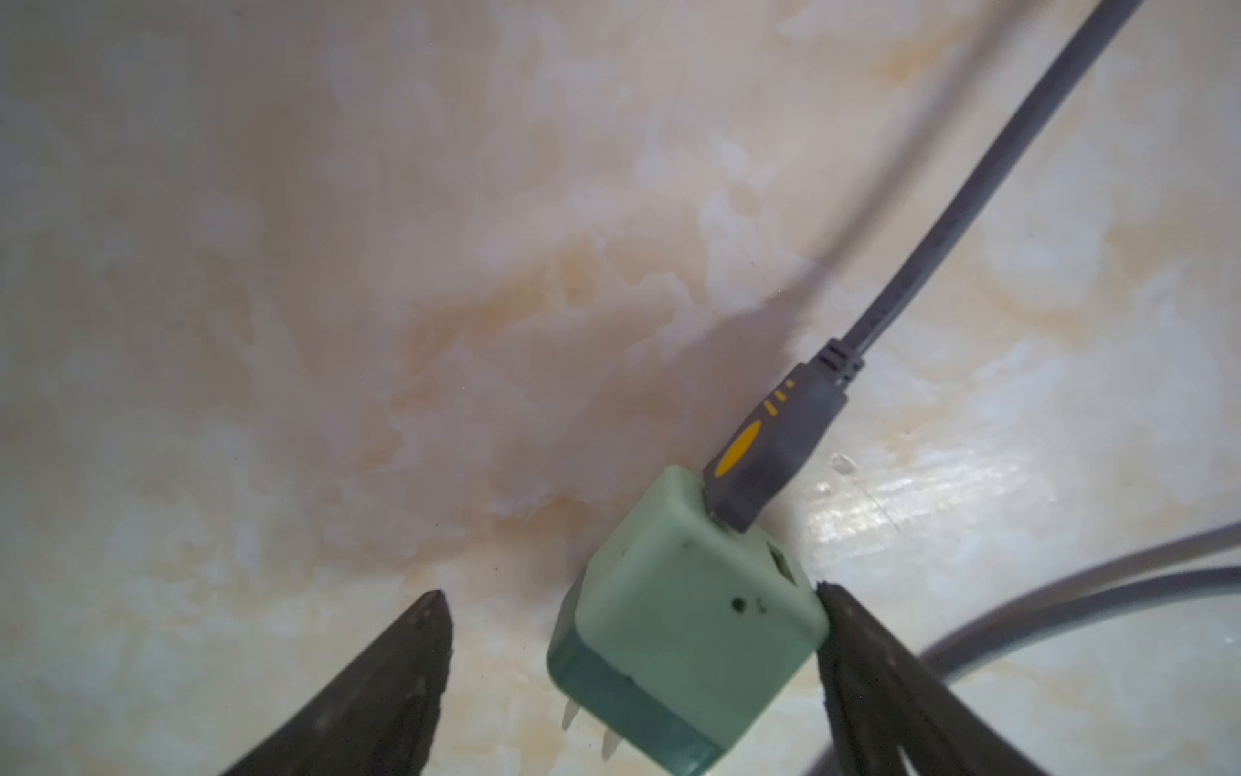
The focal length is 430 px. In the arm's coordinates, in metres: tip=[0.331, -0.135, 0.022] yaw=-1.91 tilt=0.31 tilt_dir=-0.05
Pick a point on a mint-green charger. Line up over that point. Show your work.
Mint-green charger: at (691, 617)
Going straight down, the gripper lands at: (626, 617)
Offset right in the picture ~ 0.012 m
Offset up in the picture ~ 0.013 m
Picture right, in the arm's axes = (cos(yaw), sin(yaw)) = (cos(-1.91), sin(-1.91)) = (-0.333, -0.943)
Picture up, in the arm's axes = (-sin(yaw), cos(yaw)) = (0.943, -0.333)
Move = offset right * picture right + offset up * picture up = 0.012 * (-0.333, -0.943) + 0.013 * (0.943, -0.333) = (0.008, -0.016) m
Goal = tip + move = (0.331, -0.135) + (0.008, -0.016) = (0.339, -0.151) m
Length of the move = sqrt(0.008**2 + (-0.016)**2) = 0.018 m
Lined up to begin with (within 0.02 m)? 0.018 < 0.02, so yes
